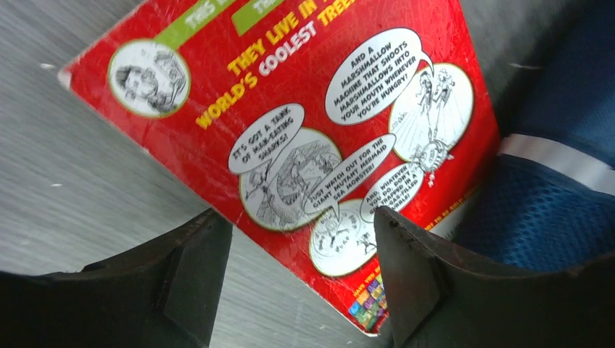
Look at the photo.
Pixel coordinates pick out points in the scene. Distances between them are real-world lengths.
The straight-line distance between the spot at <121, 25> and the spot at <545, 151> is 177 mm.
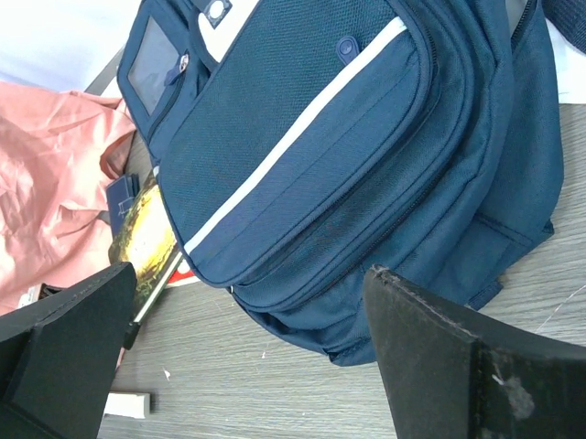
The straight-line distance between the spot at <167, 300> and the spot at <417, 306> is 498 mm.
